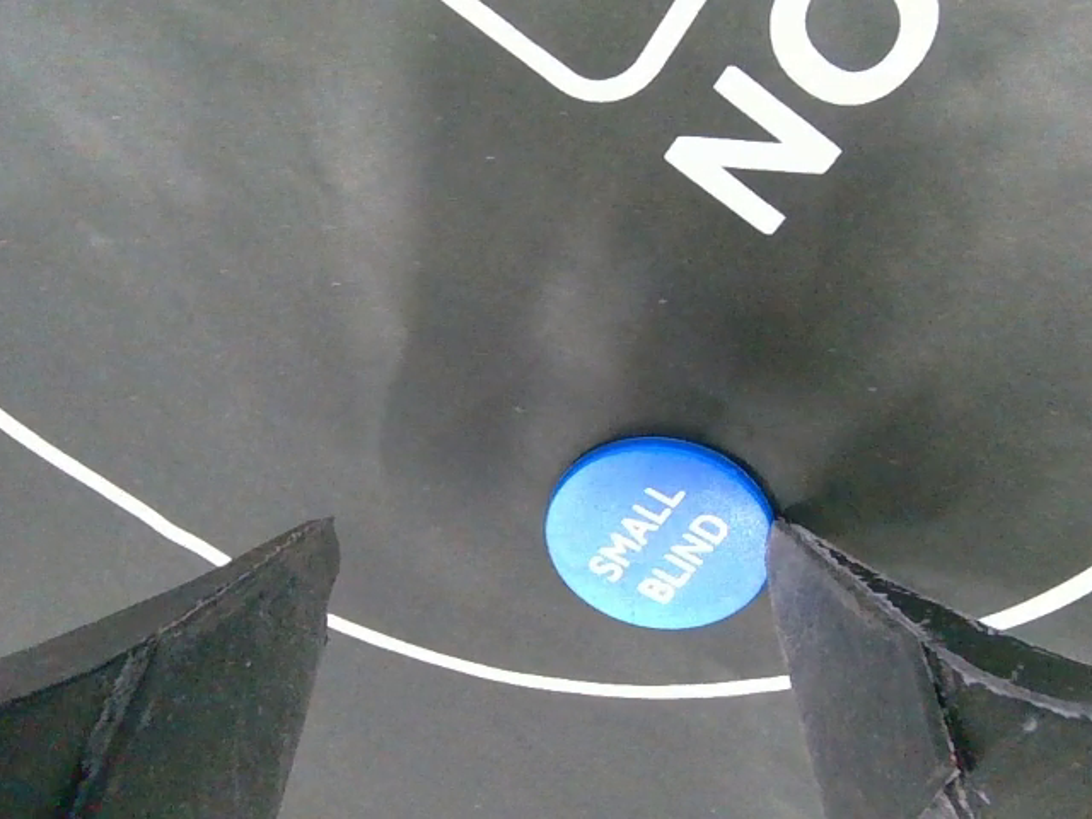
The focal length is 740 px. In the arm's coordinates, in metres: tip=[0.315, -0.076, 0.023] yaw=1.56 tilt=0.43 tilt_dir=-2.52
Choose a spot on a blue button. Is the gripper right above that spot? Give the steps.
Blue button: pixel (657, 521)
Where the gripper would land: (563, 513)
Error right in the picture ≈ 0.020 m
Error up in the picture ≈ 0.001 m
Picture right, in the arm's axes = (cos(yaw), sin(yaw)) = (cos(1.56), sin(1.56)) = (0.011, 1.000)
Picture up, in the arm's axes = (-sin(yaw), cos(yaw)) = (-1.000, 0.011)
Move = error right · picture right + error up · picture up = 0.020 · (0.011, 1.000) + 0.001 · (-1.000, 0.011) = (-0.001, 0.020) m
Target = tip + move = (0.315, -0.076) + (-0.001, 0.020) = (0.314, -0.056) m
Distance to move = √((-0.001)² + 0.020²) = 0.02002 m
Lined up (within 0.02 m)? 0.02002 ≥ 0.02, so no
